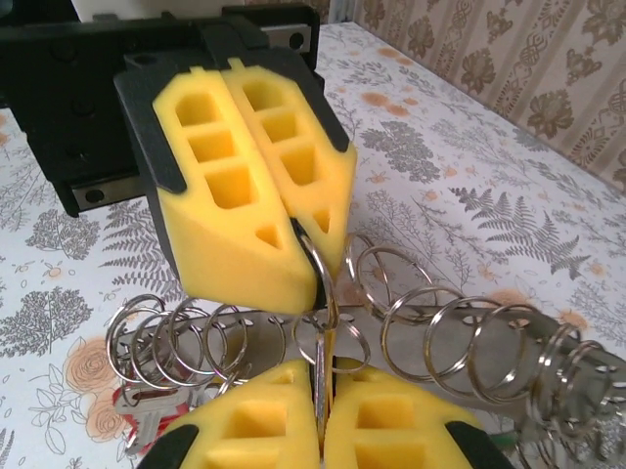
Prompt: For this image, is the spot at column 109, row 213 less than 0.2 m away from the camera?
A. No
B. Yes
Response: A.

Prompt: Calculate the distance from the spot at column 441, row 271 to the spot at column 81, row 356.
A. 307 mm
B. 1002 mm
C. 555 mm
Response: A.

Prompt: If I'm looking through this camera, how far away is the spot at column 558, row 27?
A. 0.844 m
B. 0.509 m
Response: B.

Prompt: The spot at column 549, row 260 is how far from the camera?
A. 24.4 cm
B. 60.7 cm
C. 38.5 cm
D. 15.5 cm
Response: C.

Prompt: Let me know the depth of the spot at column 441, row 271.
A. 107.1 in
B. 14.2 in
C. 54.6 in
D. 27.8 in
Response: B.

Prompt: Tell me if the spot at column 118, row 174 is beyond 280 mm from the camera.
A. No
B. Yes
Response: A.

